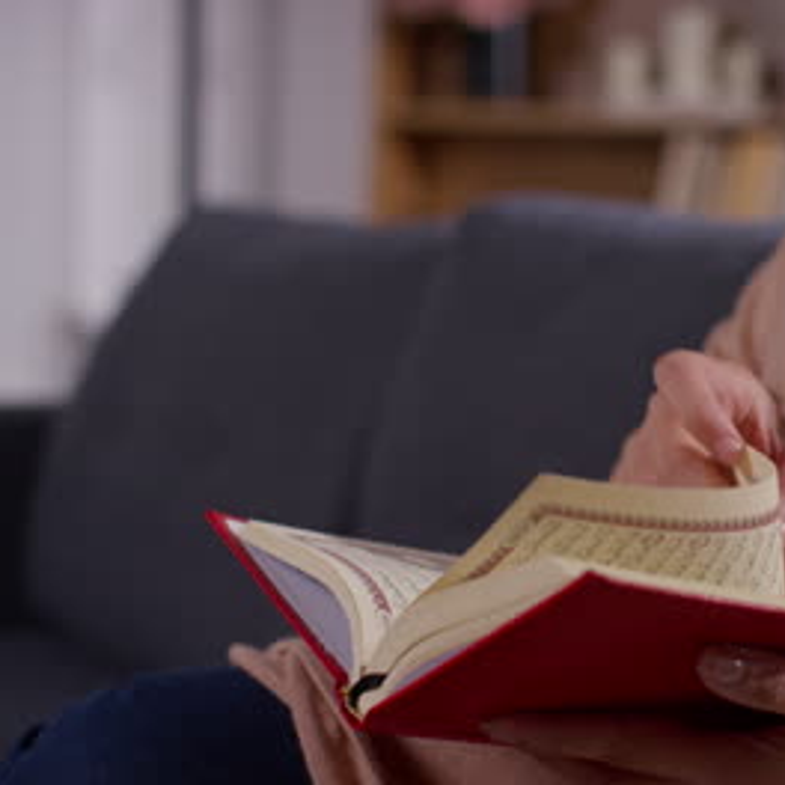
The camera is separated from the grey sofa cushion at (221, 423) by 196 centimeters.
